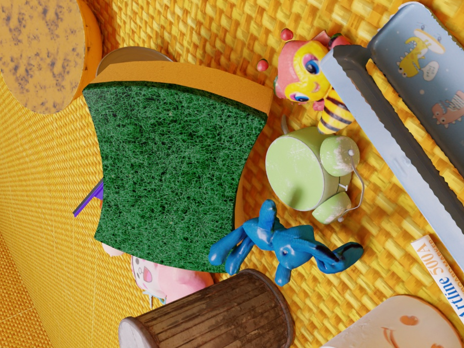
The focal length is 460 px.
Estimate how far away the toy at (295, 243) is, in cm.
47.3
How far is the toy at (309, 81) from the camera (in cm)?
41.9
